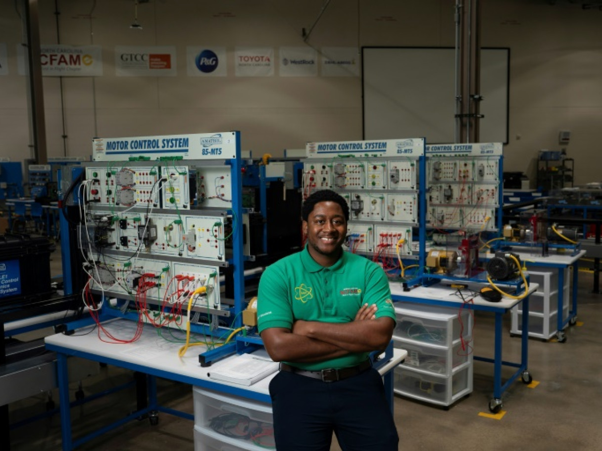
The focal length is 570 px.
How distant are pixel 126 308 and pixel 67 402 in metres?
0.70

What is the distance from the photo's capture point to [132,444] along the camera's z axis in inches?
159

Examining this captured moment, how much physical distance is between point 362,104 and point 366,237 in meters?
10.9

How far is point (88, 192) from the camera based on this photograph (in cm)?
397

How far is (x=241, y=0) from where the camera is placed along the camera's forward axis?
15.2 metres

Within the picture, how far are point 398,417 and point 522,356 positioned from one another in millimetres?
1327

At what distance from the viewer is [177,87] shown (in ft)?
49.7

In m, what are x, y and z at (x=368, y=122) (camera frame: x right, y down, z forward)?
(1.87, -2.88, 15.95)

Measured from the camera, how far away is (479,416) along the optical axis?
172 inches

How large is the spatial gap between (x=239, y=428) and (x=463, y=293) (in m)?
2.51

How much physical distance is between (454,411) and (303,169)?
287 centimetres

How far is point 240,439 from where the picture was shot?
116 inches

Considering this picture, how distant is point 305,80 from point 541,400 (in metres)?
12.4

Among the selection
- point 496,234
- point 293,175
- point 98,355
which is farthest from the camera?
point 496,234

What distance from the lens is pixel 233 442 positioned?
9.58ft

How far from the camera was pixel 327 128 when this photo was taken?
1586 cm

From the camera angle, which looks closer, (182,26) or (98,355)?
(98,355)

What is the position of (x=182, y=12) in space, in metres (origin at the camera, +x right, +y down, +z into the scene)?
(-3.10, -5.61, 15.07)

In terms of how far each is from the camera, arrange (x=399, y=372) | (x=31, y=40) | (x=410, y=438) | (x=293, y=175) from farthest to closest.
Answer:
(x=31, y=40), (x=293, y=175), (x=399, y=372), (x=410, y=438)

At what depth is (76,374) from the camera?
371 centimetres

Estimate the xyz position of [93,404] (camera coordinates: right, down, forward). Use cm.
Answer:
(-171, 148, 475)

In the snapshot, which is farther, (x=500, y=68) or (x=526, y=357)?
(x=500, y=68)

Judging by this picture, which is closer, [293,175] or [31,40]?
[293,175]
